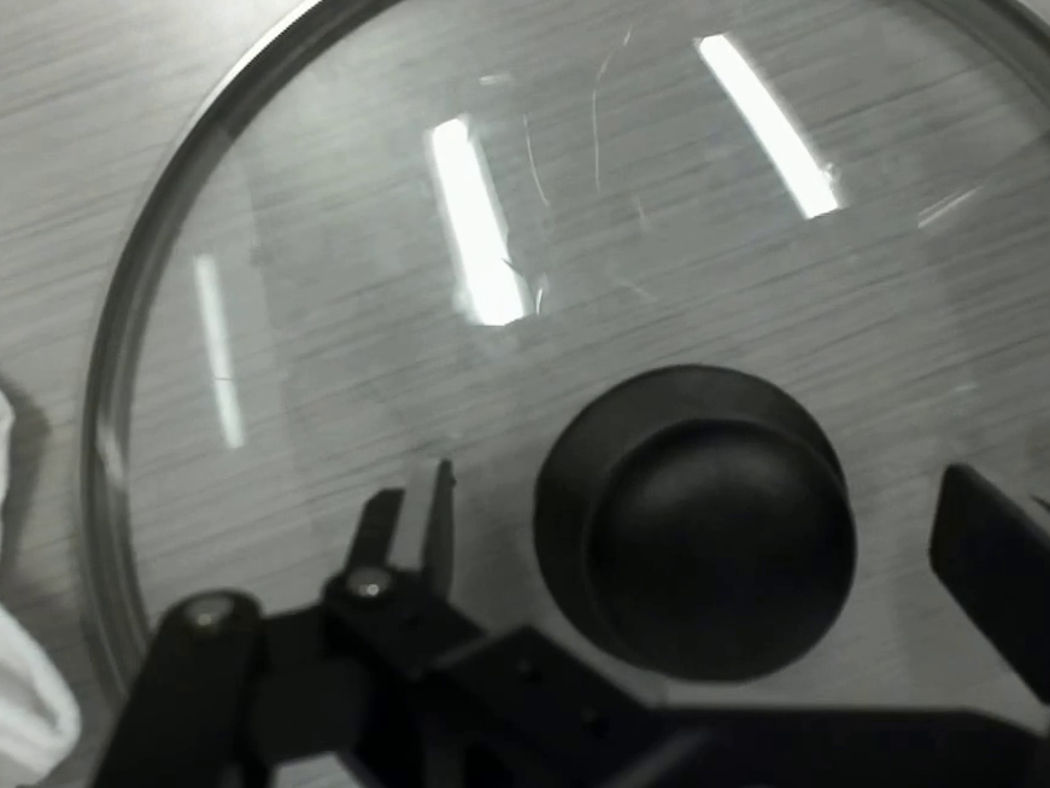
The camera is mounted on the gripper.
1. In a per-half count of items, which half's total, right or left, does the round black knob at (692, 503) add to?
Right
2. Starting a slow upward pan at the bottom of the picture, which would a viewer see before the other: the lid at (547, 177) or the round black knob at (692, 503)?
The round black knob
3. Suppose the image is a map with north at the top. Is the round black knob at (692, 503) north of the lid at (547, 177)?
No
